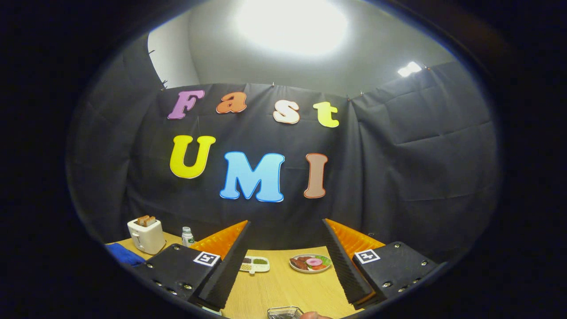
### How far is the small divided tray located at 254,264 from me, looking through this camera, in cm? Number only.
48.0

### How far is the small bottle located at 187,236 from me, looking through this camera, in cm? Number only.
39.0

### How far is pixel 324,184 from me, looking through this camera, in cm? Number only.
81.6

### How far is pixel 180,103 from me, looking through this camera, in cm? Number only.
66.4

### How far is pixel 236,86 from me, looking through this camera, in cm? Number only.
77.1

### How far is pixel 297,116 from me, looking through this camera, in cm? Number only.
82.8

